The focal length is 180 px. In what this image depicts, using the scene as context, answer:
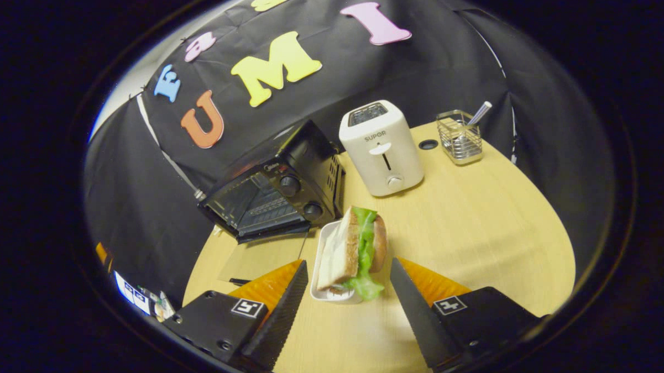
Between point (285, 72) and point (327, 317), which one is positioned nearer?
point (327, 317)

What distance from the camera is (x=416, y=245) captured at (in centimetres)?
24.4

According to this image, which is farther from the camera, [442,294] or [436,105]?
[436,105]

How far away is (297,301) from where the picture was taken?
0.10 m

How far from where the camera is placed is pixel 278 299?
0.08m

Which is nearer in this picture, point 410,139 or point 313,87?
point 410,139

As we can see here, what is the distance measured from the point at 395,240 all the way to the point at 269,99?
0.72m

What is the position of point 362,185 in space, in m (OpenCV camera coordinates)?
(0.075, -0.003, 0.437)

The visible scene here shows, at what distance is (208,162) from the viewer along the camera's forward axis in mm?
862

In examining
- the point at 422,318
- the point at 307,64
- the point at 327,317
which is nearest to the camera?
the point at 422,318

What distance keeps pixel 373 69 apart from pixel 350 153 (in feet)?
1.51

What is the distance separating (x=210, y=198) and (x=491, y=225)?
1.881 feet

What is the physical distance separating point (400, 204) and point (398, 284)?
23.6cm

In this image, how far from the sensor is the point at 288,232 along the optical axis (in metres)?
0.38

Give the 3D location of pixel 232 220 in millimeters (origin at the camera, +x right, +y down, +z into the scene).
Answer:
(-283, 104, 438)

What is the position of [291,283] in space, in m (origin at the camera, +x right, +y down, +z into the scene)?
(-0.028, 0.073, 0.100)

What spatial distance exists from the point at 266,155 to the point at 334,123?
44.6 centimetres

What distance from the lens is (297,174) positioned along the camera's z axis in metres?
0.28

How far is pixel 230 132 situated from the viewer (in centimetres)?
73.3

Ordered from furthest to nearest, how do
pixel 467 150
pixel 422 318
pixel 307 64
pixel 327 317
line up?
pixel 307 64
pixel 467 150
pixel 327 317
pixel 422 318

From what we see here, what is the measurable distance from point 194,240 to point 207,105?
0.81m

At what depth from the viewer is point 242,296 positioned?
77 mm

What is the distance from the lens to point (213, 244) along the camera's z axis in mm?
655
